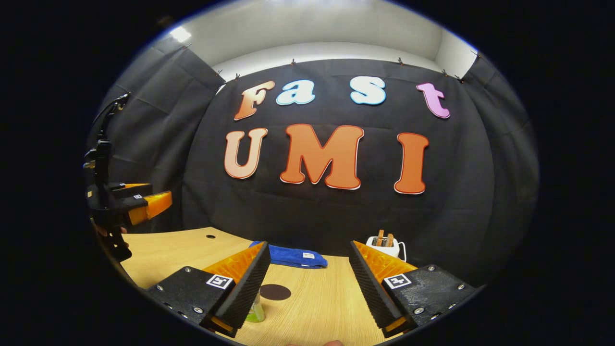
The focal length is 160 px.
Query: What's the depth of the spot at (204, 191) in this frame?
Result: Roughly 71.5 cm
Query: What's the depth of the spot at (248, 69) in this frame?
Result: Roughly 99.0 cm
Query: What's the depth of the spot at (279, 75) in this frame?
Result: Roughly 76.9 cm
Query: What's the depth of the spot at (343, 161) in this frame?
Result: Roughly 55.4 cm
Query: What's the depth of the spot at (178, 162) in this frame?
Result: Roughly 70.8 cm
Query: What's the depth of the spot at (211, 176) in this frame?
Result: Roughly 72.3 cm
